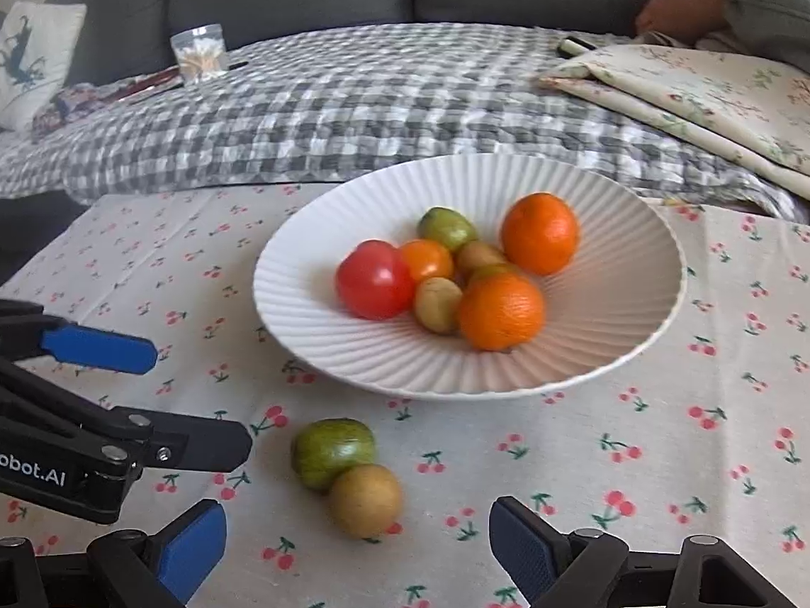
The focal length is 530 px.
Up or down in the image: which way must the green fruit at 333,452 move to reach the white ribbed plate at 628,330?
up
Assuming the red tomato at 373,280 stays put, should the brown fruit at 365,501 be carried down or up in the picture to reach it?
up
To get the white ribbed plate at 628,330 over to the green fruit at 333,452, would it have to go right or left in the image?
left
